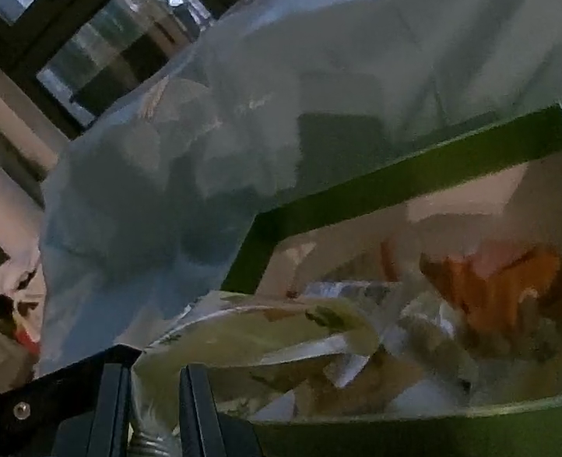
<question>At what distance from the camera does pixel 482,349 appear?</question>
<answer>Depth: 24.3 centimetres.</answer>
<question>Which one's nearer, pixel 50,71 or pixel 187,106?</question>
<answer>It looks like pixel 187,106 is nearer.</answer>
<question>Next, the distance between pixel 519,240 and pixel 304,368.</question>
<answer>It's about 22.0 centimetres.</answer>
<question>What depth does the camera see pixel 304,368 at?</question>
<answer>I'd estimate 14.4 centimetres.</answer>
<question>Work out whether pixel 531,342 or pixel 443,90 is the more distant one.</question>
<answer>That would be pixel 443,90.</answer>
<question>Where along the depth axis is pixel 519,240, counting from the camera?</question>
<answer>29.6 centimetres from the camera.</answer>
<question>I'd like to know the distance between pixel 531,342 and pixel 443,90.</question>
<answer>Roughly 29.5 centimetres in a straight line.</answer>
<question>Distance from pixel 187,106 to pixel 50,71?</question>
<answer>It's about 97.1 centimetres.</answer>
